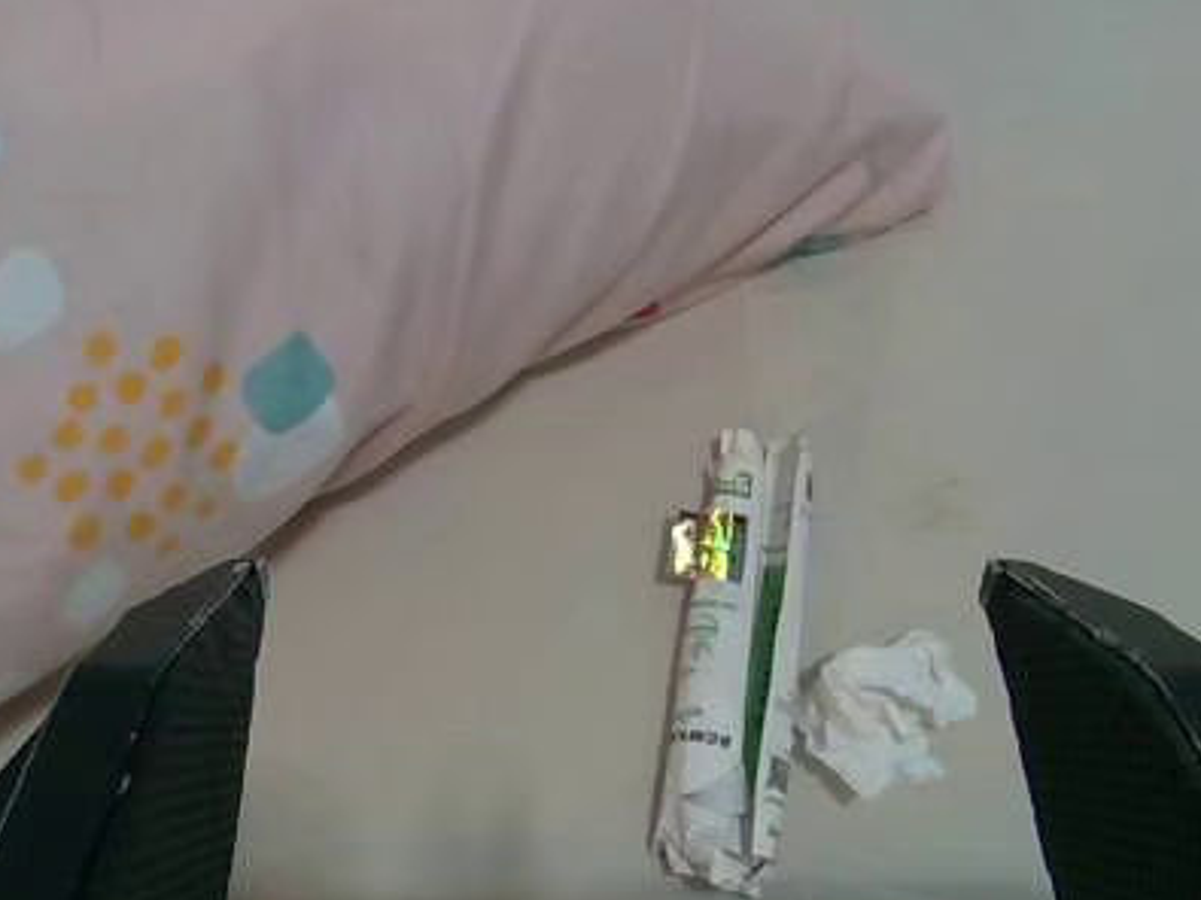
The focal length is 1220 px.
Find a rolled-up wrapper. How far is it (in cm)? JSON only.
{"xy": [725, 658], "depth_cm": 34.2}
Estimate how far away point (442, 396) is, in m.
0.32
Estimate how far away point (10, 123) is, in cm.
27.8
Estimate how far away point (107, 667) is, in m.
0.09
